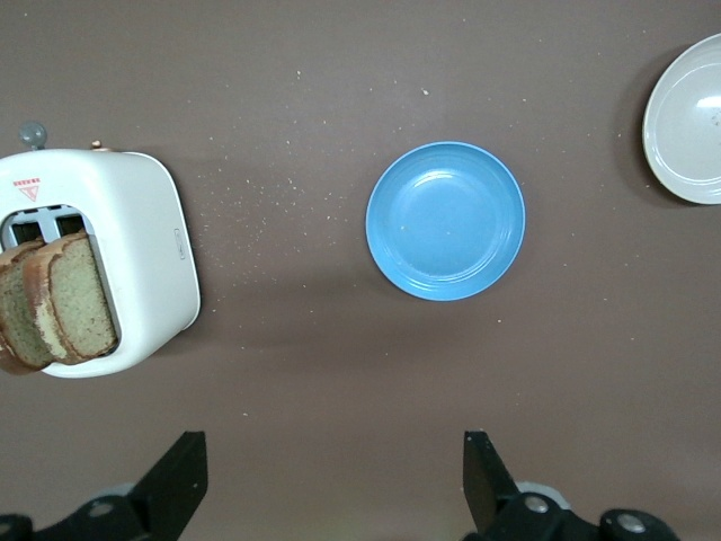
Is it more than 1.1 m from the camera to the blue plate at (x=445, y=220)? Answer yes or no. No.
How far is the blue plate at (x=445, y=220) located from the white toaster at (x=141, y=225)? Best guess: 0.351 m.
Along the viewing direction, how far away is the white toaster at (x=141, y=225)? Around 0.440 m.
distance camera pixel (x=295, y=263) The depth is 0.574 m.
